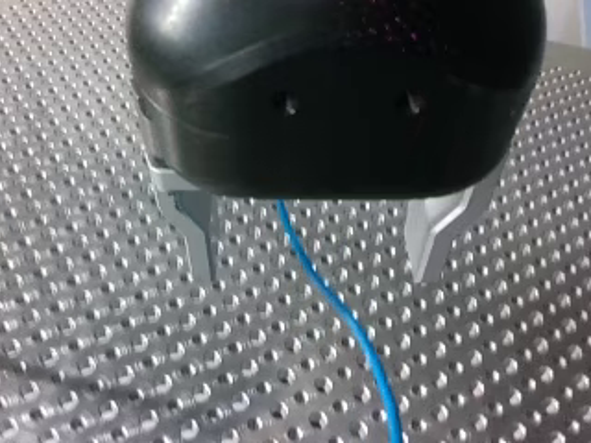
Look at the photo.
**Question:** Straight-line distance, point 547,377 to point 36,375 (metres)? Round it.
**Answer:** Around 0.27 meters

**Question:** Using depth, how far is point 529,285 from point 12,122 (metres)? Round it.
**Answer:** Around 0.38 meters

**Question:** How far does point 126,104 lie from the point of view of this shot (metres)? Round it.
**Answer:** Around 0.45 meters

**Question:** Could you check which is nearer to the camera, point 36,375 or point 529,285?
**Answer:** Point 36,375

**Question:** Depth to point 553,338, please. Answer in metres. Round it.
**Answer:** Around 0.34 meters

